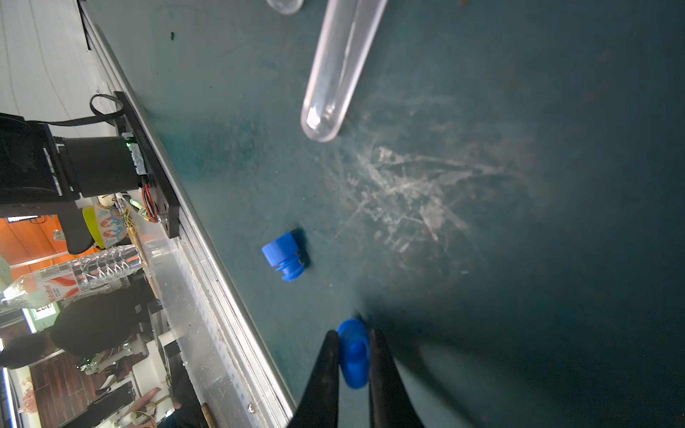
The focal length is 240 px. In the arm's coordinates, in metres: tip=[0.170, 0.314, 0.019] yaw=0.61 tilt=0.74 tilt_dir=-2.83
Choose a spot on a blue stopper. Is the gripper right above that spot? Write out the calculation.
Blue stopper: at (355, 366)
Where the gripper would land: (351, 345)
Offset right in the image ≈ 0.008 m
Offset up in the image ≈ 0.001 m
Image right, in the arm's axes = (cos(yaw), sin(yaw)) = (cos(0.61), sin(0.61)) = (0.820, 0.573)
Image up, in the arm's axes = (-sin(yaw), cos(yaw)) = (-0.573, 0.820)
Move = offset right * image right + offset up * image up = 0.008 * (0.820, 0.573) + 0.001 * (-0.573, 0.820) = (0.006, 0.005) m
New position = tip + move = (0.170, 0.314) + (0.006, 0.005) = (0.176, 0.319) m
Length of the move = sqrt(0.006^2 + 0.005^2) = 0.008 m
Lined up (within 0.02 m)? 0.008 < 0.02, so yes
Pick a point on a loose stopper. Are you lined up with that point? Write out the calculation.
Loose stopper: at (283, 260)
Where the gripper would land: (351, 345)
Offset right in the image ≈ -0.040 m
Offset up in the image ≈ 0.023 m
Image right, in the arm's axes = (cos(yaw), sin(yaw)) = (cos(0.61), sin(0.61)) = (0.820, 0.573)
Image up, in the arm's axes = (-sin(yaw), cos(yaw)) = (-0.573, 0.820)
Move = offset right * image right + offset up * image up = -0.040 * (0.820, 0.573) + 0.023 * (-0.573, 0.820) = (-0.046, -0.004) m
New position = tip + move = (0.170, 0.314) + (-0.046, -0.004) = (0.124, 0.310) m
Length of the move = sqrt((-0.046)^2 + (-0.004)^2) = 0.046 m
Lined up (within 0.02 m)? 0.046 >= 0.02, so no
